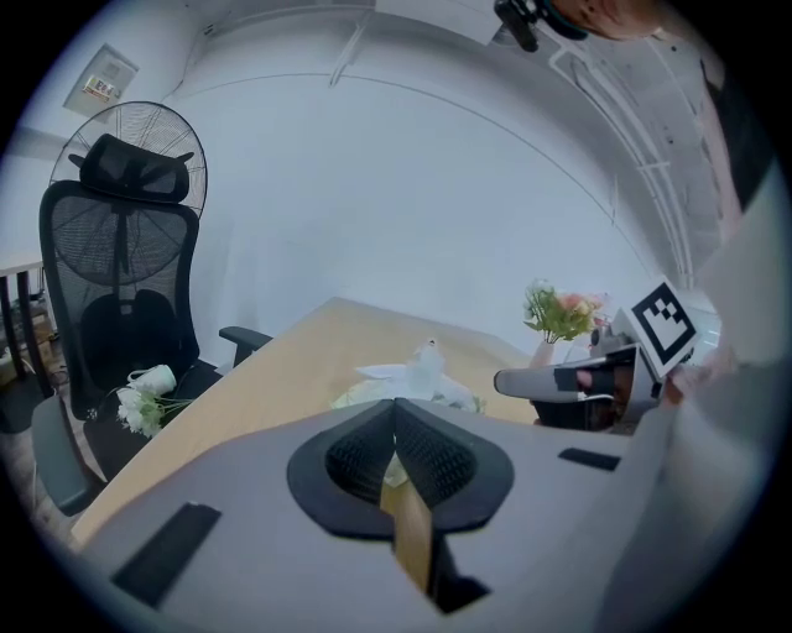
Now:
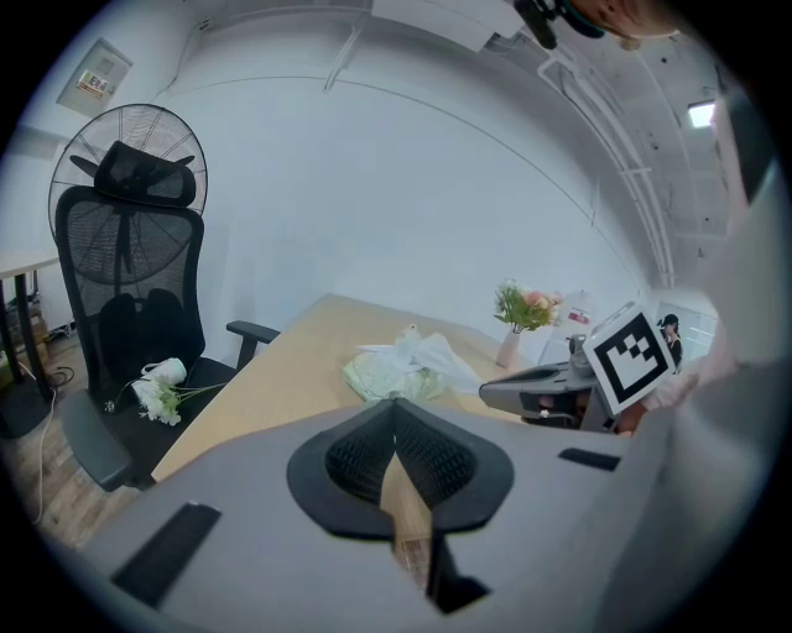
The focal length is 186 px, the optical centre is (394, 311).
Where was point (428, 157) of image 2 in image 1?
[441, 151]
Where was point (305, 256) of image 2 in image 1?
[309, 257]
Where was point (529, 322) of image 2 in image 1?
[565, 330]
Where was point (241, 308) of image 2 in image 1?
[244, 313]
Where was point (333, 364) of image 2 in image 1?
[325, 390]
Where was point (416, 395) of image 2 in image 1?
hidden
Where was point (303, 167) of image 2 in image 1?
[308, 163]
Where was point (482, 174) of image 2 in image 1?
[498, 169]
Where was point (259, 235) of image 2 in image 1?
[261, 235]
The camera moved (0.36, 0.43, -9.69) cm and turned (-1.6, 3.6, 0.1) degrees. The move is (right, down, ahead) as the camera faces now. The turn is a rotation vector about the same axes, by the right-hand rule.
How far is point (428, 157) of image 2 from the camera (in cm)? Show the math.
In image 1: (441, 151)
Lens distortion: too large to triangulate
Depth ≈ 92.4 cm
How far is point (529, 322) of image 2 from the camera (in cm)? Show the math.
In image 1: (565, 330)
Lens distortion: too large to triangulate
Depth ≈ 52.6 cm
